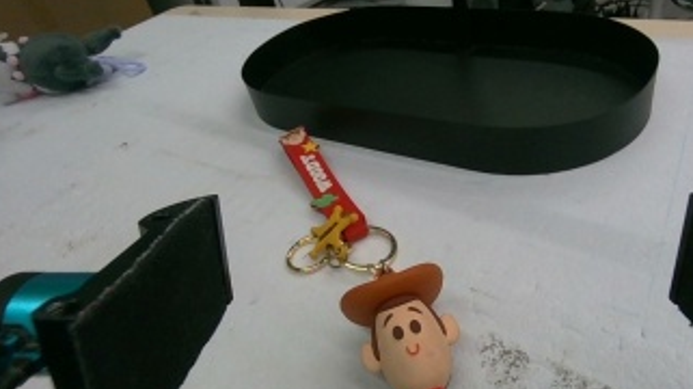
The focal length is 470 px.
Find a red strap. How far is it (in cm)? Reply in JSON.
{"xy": [303, 150], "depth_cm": 28.1}
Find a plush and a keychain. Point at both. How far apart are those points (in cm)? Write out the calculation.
Plush: at (48, 63), depth ≈ 44.7 cm
Keychain: at (406, 353), depth ≈ 15.5 cm
Difference in the image plane ≈ 38.3 cm
Depth difference = 44.7 - 15.5 = 29.2 cm
Total distance = √(difference in the image plane² + depth difference²) = √(38.3² + 29.2²) = 48.2 cm
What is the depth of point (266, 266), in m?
0.229
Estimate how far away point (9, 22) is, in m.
1.529
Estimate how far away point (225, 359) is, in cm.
19.1
